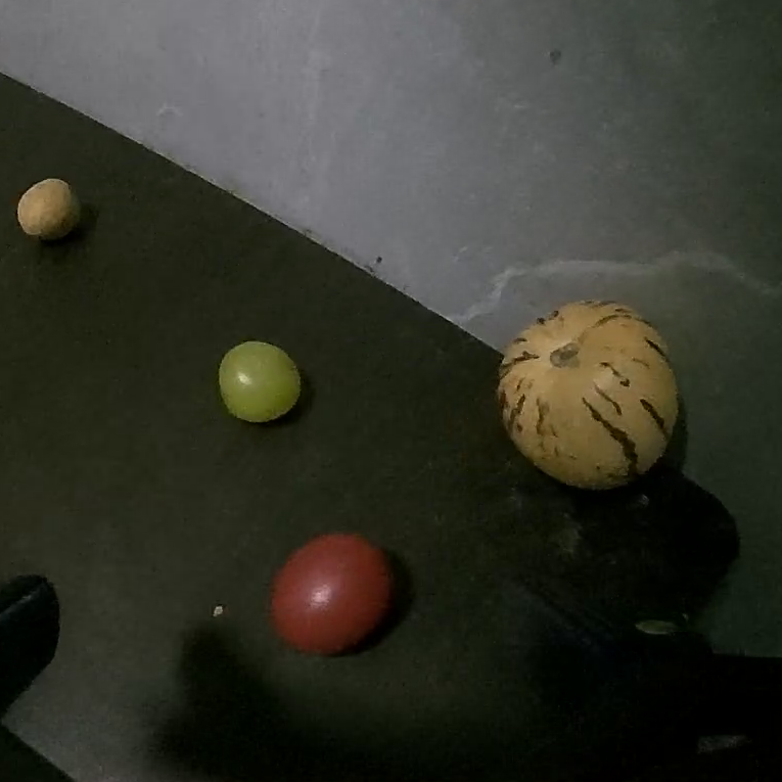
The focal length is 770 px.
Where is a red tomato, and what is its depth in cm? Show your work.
Position in the image: (331, 591)
Opposite edges: (331, 534), (331, 654)
Span in the image = 654 - 534 = 120 px
Physical span ~ 3.1 cm
Distance = focal length * physical span / span in the image = 770 * 3.1 / 120 = 19.9 cm
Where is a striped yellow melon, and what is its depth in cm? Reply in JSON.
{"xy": [587, 383], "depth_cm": 18.8}
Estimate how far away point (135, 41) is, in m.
0.323
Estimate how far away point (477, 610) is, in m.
0.202
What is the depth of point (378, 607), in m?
0.187
